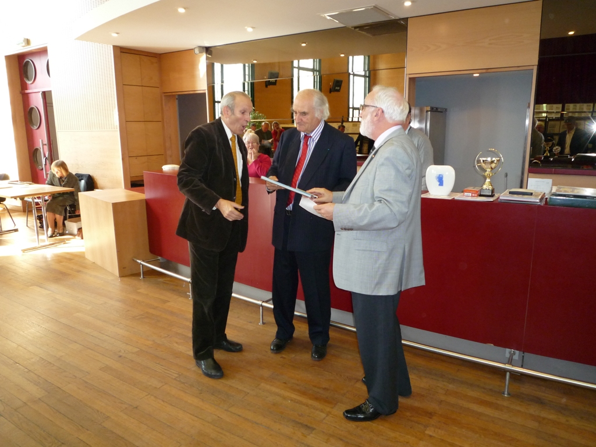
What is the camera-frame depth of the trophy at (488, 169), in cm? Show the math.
Opposite edges: (493, 148), (480, 195)
True size parallel to the image plane ≈ 29.6 cm
Size in the image = √((493 - 480)² + (195 - 148)²) = 49 px
Focal length ≈ 430 px
Depth = focal length · true size / size in the image = 430 · 29.6 / 49 = 259.8 cm
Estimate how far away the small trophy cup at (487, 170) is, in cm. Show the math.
Opposite edges: (494, 148), (480, 196)
True size parallel to the image plane ≈ 29.8 cm
Size in the image = √((494 - 480)² + (196 - 148)²) = 50 px
Depth = focal length · true size / size in the image = 430 · 29.8 / 50 = 256.3 cm
